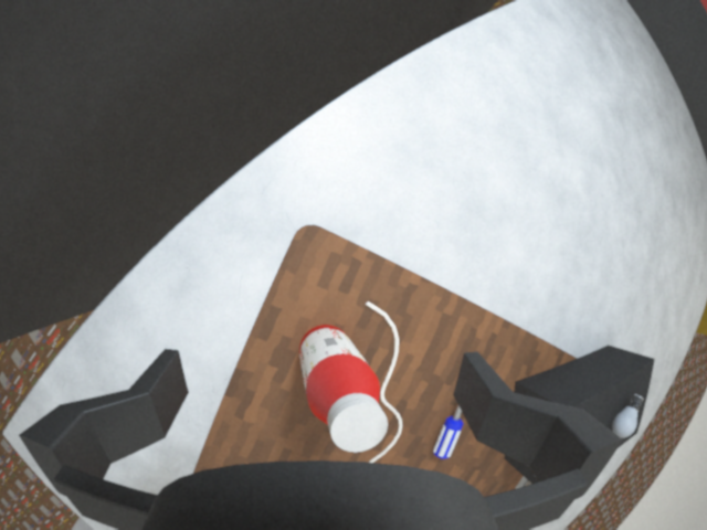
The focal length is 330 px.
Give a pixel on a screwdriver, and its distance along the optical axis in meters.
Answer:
(449, 435), 0.307 meters

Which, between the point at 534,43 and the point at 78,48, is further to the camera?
the point at 534,43

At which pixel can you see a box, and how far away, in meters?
(591, 388), 0.282 meters

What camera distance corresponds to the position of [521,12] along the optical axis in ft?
1.099

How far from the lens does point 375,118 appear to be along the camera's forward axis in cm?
29.5

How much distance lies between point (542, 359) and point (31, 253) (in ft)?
2.141

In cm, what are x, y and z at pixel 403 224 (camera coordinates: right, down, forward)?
(4.8, -3.8, 30.6)

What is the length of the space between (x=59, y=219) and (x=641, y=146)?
89.1cm

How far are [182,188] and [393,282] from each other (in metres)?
0.447

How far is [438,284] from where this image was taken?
31.6cm

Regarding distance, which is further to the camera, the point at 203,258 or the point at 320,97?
the point at 320,97

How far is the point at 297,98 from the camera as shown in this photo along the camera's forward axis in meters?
0.573

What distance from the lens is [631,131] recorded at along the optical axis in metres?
0.392

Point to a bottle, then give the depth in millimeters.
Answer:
(341,389), 173 millimeters

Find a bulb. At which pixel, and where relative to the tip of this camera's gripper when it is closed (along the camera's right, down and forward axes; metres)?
[628,417], offset (0.335, 0.135, 0.149)

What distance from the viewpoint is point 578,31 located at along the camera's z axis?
363mm

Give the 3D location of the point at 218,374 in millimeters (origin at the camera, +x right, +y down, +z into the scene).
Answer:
(-125, 103, 275)

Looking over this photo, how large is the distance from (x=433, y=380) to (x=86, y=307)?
29.53 inches

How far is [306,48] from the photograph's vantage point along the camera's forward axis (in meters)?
0.403

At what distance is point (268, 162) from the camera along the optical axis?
0.277 meters

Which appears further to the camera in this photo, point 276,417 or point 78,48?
point 276,417
